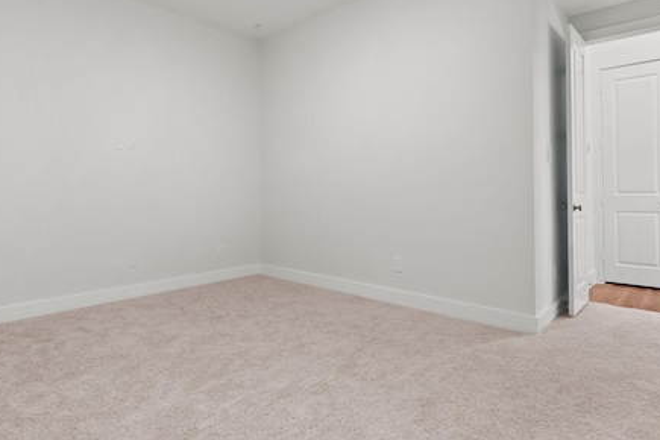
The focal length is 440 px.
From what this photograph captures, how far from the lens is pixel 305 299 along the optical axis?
167 inches

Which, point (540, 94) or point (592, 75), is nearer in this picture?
point (540, 94)

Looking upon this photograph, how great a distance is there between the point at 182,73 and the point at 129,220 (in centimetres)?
167

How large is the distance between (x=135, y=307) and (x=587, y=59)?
5378 millimetres

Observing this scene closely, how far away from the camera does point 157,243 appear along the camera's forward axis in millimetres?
4504

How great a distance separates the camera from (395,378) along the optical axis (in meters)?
2.48

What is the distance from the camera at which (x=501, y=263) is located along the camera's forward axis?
344 cm

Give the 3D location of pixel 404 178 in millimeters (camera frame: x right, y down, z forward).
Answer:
(668, -386, 4014)

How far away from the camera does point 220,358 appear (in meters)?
2.73

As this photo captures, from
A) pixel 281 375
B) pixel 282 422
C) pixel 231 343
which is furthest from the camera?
pixel 231 343

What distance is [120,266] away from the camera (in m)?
4.22

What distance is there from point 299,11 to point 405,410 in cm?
399

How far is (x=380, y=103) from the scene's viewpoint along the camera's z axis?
4.15 m

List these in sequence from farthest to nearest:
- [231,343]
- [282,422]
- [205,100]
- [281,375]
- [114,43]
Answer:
1. [205,100]
2. [114,43]
3. [231,343]
4. [281,375]
5. [282,422]

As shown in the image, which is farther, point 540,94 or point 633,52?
point 633,52

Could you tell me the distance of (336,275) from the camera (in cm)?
468

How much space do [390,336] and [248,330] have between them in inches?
41.0

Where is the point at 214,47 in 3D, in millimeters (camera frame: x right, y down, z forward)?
(-1326, -1979, 4921)

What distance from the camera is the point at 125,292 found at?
4.22 meters

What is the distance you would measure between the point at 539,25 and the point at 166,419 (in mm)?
3541

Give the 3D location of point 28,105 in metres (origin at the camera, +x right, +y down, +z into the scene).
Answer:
(-2.51, -0.96, 3.55)

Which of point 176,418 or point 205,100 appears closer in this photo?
point 176,418

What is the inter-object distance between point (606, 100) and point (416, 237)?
289cm
